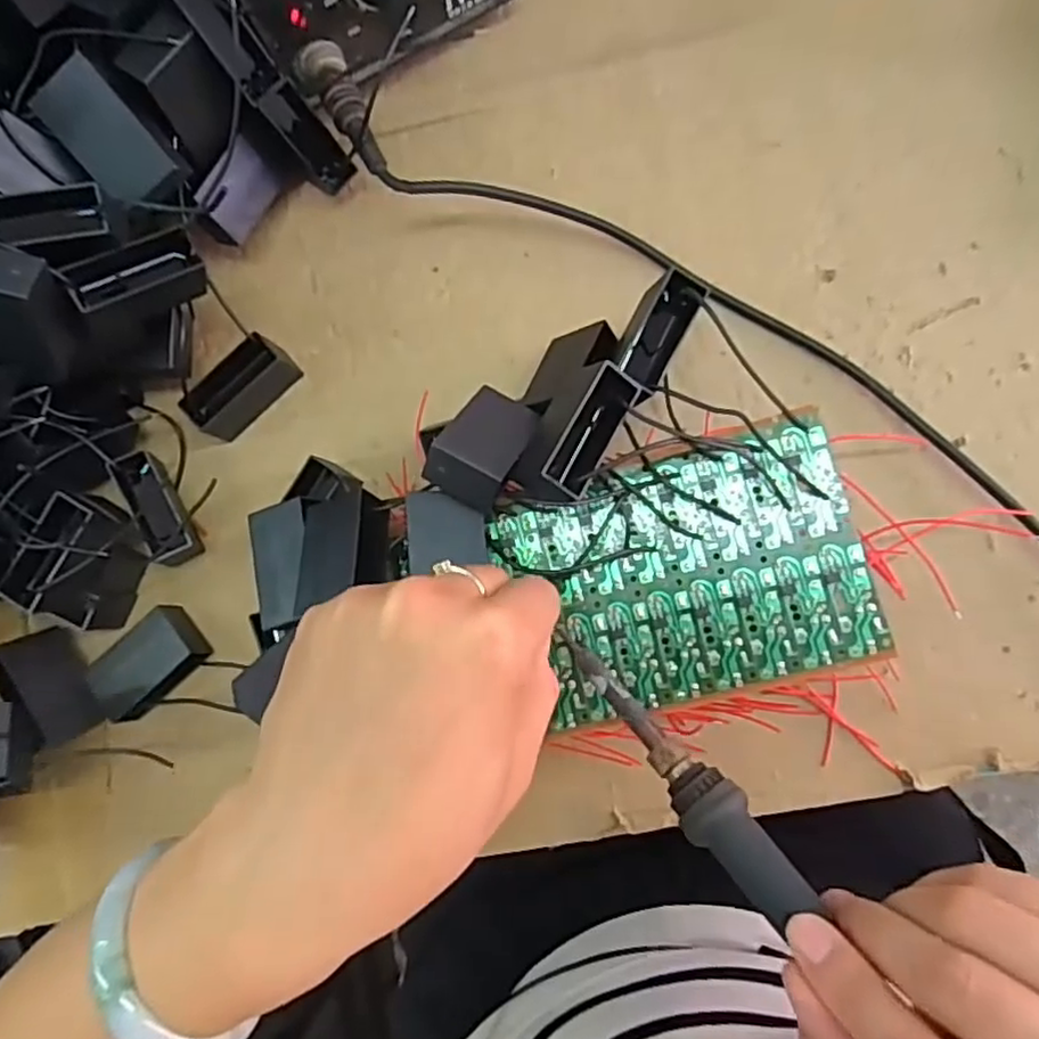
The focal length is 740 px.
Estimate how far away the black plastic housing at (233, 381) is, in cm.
33.5
